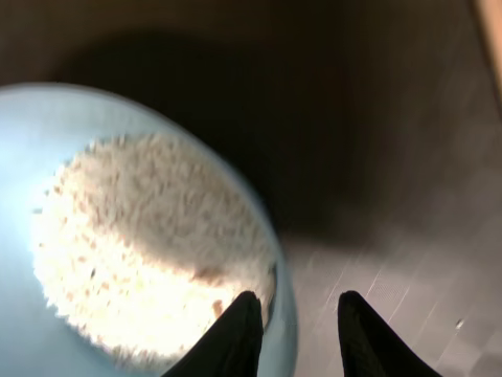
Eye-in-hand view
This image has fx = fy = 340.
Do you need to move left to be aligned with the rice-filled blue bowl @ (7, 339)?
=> Yes.
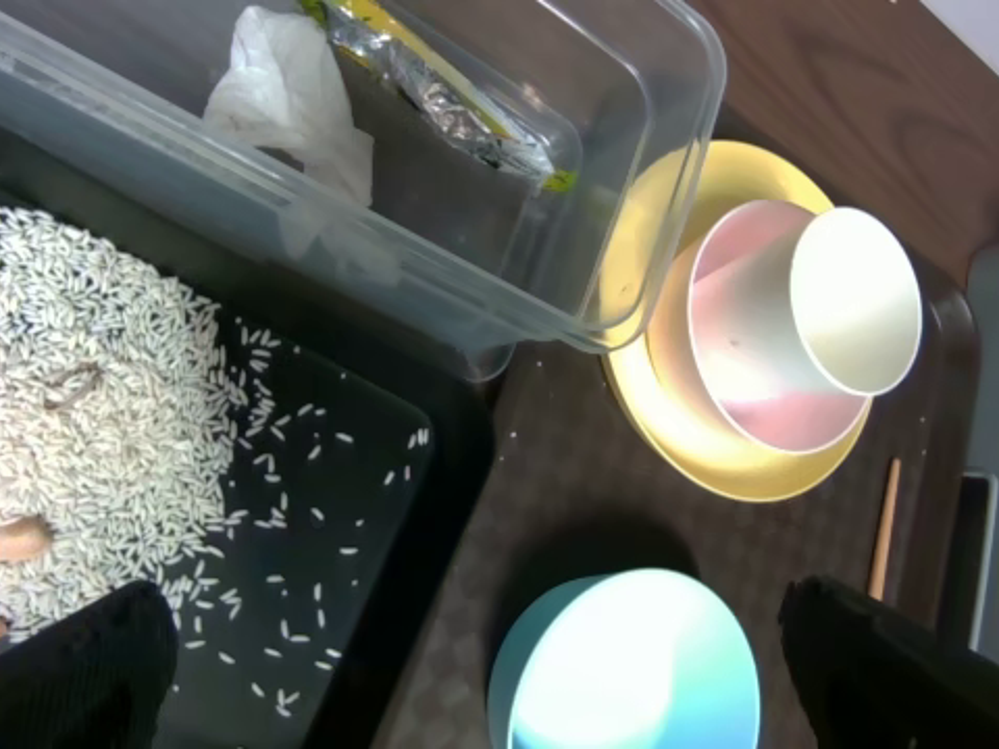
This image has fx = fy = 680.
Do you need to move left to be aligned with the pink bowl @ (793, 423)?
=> No.
